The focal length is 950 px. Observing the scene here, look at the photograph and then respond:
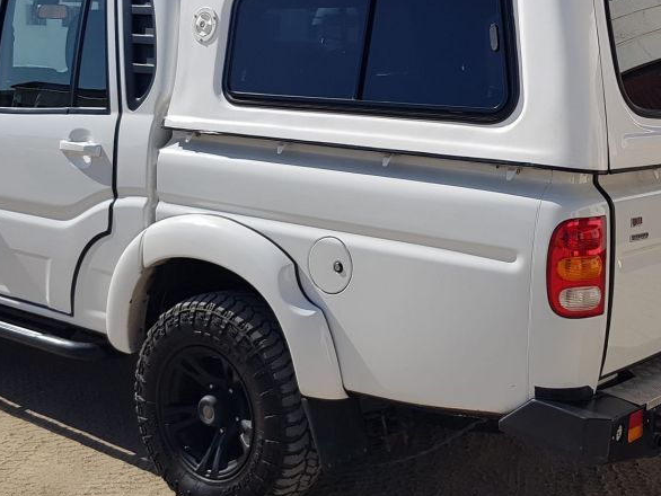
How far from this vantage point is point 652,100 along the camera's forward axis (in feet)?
9.52

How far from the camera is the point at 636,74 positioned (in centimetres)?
288

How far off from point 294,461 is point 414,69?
1331 mm

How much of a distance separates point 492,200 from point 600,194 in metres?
0.29

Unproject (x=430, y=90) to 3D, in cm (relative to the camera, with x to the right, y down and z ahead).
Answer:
(30, -47, 285)

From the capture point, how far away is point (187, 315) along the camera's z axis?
332 centimetres

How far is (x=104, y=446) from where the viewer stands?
4.04 meters

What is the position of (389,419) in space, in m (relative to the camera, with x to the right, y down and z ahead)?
(0.20, 0.59, 3.25)

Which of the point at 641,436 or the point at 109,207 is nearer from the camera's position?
the point at 641,436

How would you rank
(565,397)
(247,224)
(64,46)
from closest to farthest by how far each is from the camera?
(565,397), (247,224), (64,46)

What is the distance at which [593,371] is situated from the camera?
2.69m

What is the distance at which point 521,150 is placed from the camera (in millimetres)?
2618

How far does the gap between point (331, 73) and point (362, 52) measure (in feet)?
0.45

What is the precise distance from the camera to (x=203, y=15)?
340cm

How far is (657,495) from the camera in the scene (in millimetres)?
3702

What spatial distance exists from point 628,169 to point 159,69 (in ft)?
5.79

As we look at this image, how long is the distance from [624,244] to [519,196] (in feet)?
1.14

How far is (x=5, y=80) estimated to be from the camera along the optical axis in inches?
162

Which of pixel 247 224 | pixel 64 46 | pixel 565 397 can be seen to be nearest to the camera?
pixel 565 397

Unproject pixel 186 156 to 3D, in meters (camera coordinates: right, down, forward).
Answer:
(-0.52, -0.33, 3.38)

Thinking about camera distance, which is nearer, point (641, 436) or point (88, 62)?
point (641, 436)

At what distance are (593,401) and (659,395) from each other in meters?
0.24
